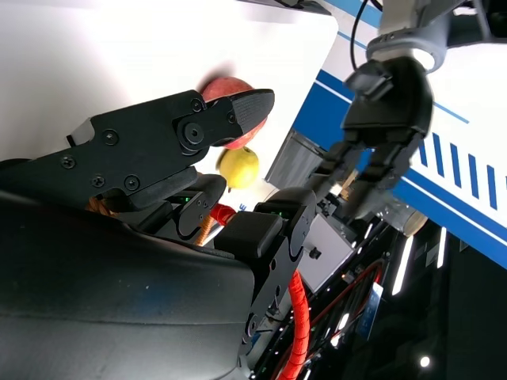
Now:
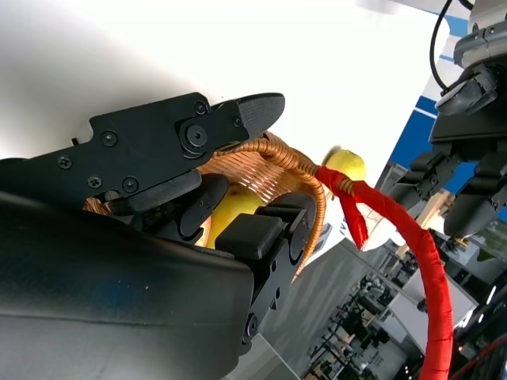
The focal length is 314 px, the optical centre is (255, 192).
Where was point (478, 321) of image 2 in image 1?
[358, 253]
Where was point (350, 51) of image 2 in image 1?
[249, 60]
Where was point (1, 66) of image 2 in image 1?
out of view
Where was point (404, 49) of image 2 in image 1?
[301, 48]
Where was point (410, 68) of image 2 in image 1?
[307, 61]
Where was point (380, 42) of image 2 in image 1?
[278, 46]
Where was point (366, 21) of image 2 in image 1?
[264, 32]
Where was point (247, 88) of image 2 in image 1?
hidden
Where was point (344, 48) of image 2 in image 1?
[243, 59]
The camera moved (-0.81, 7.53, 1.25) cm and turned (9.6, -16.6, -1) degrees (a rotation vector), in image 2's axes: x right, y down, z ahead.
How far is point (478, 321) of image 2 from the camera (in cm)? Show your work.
Match in image 1: (358, 253)
Lens distortion: small
Corrected for the turn = (358, 253) rotated by (-9.6, 16.6, 1) degrees = (481, 329)
Disparity in y = 329 − 321 = 8 px, too small to triangulate
Estimated depth ≈ 408.3 cm
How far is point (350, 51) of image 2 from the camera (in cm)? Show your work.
Match in image 1: (249, 60)
Lens distortion: small
Corrected for the turn = (249, 60) rotated by (-9.6, 16.6, 1) degrees = (342, 116)
Disparity in y = 116 − 51 = 65 px
Pixels from centre = 116 − 192 = -76 px
Depth = (focal length × move down − pixels from centre × move ahead) ÷ disparity = (314 × 7.53 − (-76) × 1.25) ÷ 65 = (2364.42 − (-95)) ÷ 65 = 2459.42 ÷ 65 = 37.8 cm
